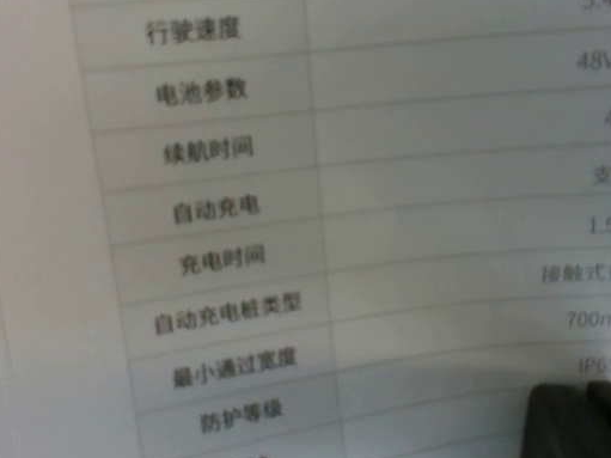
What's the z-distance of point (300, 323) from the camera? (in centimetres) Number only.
10.1

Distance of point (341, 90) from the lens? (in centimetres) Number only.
9.7

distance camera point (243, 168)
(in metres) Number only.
0.096

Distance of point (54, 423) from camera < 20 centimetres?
yes

